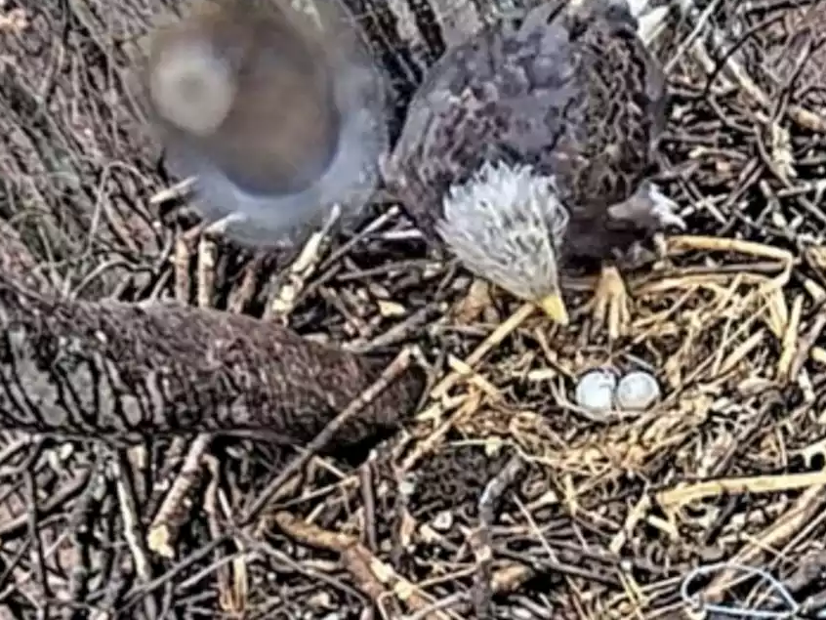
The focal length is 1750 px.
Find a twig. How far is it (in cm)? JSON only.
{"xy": [329, 433], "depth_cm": 254.1}
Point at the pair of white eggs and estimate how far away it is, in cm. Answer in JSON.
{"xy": [616, 391], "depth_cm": 250.6}
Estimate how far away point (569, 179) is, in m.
2.48
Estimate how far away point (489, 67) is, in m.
2.49
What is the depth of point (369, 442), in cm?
253.7
